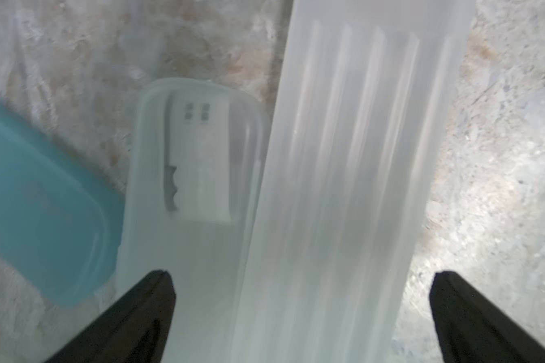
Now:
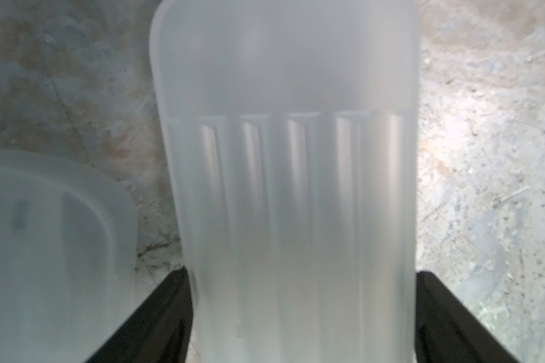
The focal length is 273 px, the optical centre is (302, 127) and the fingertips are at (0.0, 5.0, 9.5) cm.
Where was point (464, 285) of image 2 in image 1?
[525, 166]
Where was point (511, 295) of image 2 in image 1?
out of view
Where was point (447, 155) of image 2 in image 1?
[489, 41]
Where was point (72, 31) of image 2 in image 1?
out of view
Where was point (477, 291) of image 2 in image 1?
[541, 172]
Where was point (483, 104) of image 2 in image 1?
out of view
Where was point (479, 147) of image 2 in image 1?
[519, 31]
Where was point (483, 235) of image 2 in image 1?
[537, 113]
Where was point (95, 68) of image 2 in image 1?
[223, 12]
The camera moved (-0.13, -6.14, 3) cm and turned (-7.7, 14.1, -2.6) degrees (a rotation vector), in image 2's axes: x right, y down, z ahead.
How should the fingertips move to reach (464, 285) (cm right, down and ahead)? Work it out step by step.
Match in image 1: (525, 166)
Lens distortion: small
With the camera's turn undone = (525, 166) rotated by (7.7, -14.1, 2.6) degrees = (428, 133)
Disparity in y = 133 - 285 = -152 px
Pixels from centre = 133 - 127 = 6 px
Depth = (focal length * move down - pixels from centre * move ahead) / disparity = (273 * (-6.14) - 6 * 3) / (-152) = (-1676.22 - 18) / (-152) = -1694.22 / (-152) = 11.1 cm
Right of the camera: about 6.5 cm
Down from the camera: about 6.0 cm
From the fingertips = (right, down, depth) - fingertips = (6.5, 6.0, 11.1) - (0.0, 5.0, 9.5) = (6.5, 1.0, 1.6) cm
Between the fingers? no
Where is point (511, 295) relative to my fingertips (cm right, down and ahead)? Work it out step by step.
Match in image 1: out of view, so can't triangulate
Depth: about 11.9 cm
Right of the camera: about 9.2 cm
Down from the camera: about 6.9 cm
From the fingertips = (right, down, depth) - fingertips = (9.2, 6.9, 11.9) - (0.0, 5.0, 9.5) = (9.2, 1.9, 2.4) cm
Between the fingers? no
